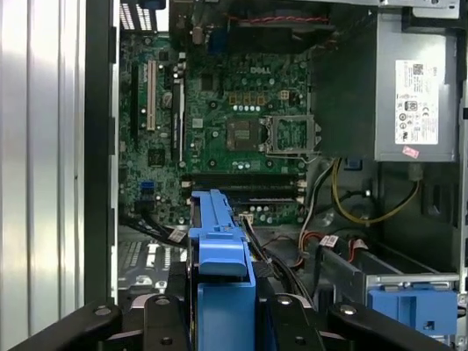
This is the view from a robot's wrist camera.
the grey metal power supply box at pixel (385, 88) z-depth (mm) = 318
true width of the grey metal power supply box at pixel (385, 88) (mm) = 155
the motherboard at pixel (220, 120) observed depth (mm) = 449
